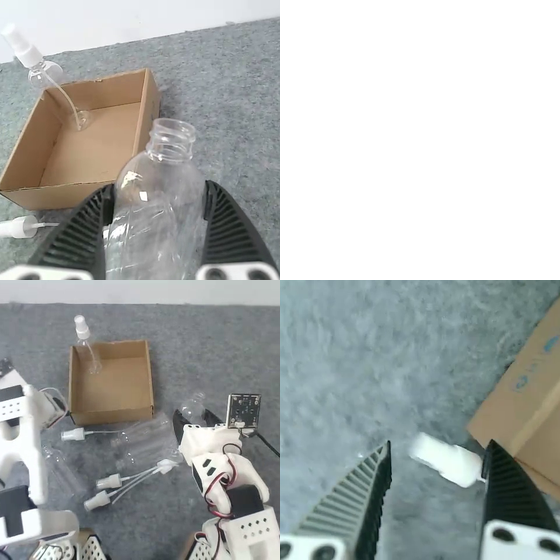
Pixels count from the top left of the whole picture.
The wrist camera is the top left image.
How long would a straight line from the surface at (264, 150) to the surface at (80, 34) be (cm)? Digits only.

40.1

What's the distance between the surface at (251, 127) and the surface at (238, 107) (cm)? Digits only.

3.5

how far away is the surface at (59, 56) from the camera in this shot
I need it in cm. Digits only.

53.2

